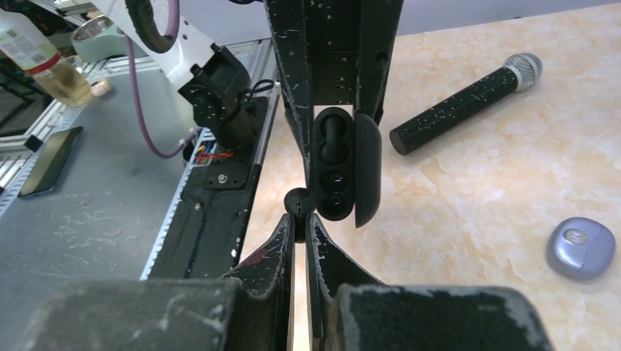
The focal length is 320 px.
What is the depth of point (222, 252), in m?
0.411
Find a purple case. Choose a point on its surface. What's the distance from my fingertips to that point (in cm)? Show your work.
Where the fingertips would meet: pixel (302, 221), depth ≈ 14.9 cm
Purple case: pixel (581, 247), depth ≈ 29.4 cm
Forward = object depth - fingertip depth = 29.4 - 14.9 = 14.5 cm
Right of the fingertips ≈ 25.8 cm
Down from the fingertips ≈ 4.5 cm
Total distance = sqrt(forward^2 + right^2 + down^2) = sqrt(14.5^2 + 25.8^2 + 4.5^2) = 29.9 cm
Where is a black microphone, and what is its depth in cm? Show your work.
Pixel: (461, 102)
Edges: (395, 149), (539, 60)
Size in pixels = sqrt((539 - 395)^2 + (149 - 60)^2) = 169 px
True size ≈ 22.8 cm
Depth = focal length * true size / size in pixels = 320 * 22.8 / 169 = 43.2 cm
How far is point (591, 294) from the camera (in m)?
0.293
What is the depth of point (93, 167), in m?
0.571
